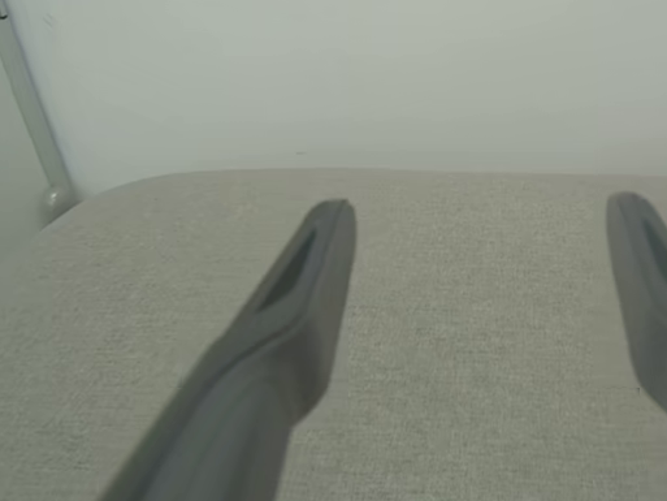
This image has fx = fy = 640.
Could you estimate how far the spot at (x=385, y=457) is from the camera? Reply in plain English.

288 mm.

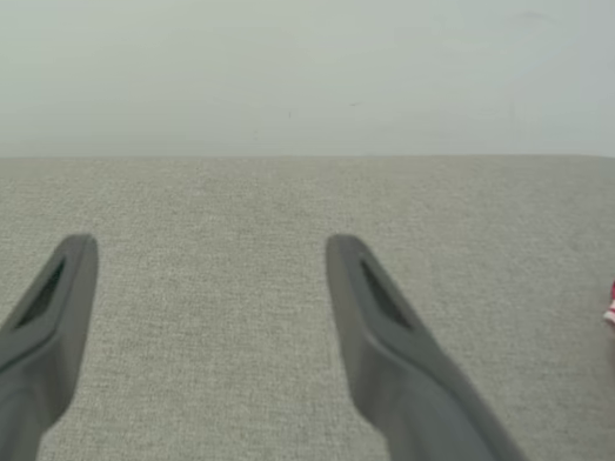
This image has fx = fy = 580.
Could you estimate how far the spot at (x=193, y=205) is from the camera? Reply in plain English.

413 mm.

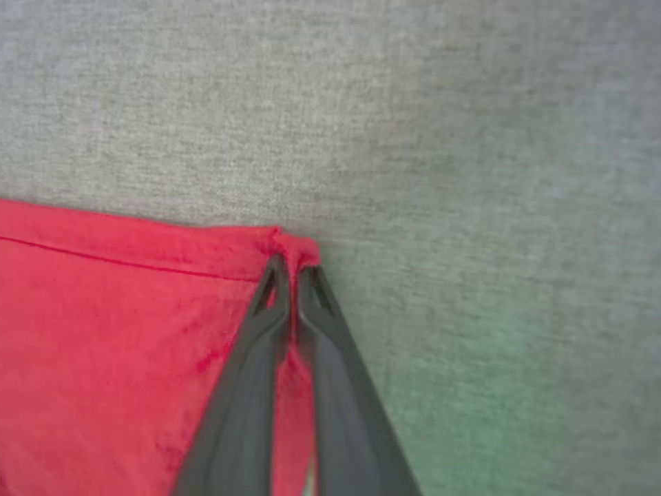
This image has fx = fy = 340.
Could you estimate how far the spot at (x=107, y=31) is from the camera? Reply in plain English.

89 mm.

